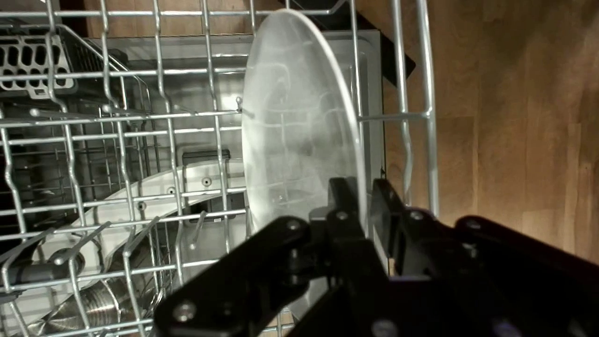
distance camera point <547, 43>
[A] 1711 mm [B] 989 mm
[B] 989 mm
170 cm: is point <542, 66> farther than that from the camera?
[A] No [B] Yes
[A] No
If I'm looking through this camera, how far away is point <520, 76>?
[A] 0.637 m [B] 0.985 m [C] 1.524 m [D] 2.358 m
[B] 0.985 m
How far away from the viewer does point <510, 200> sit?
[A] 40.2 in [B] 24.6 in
[A] 40.2 in
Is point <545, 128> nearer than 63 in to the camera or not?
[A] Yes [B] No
[A] Yes
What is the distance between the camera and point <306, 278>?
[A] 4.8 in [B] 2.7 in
[A] 4.8 in
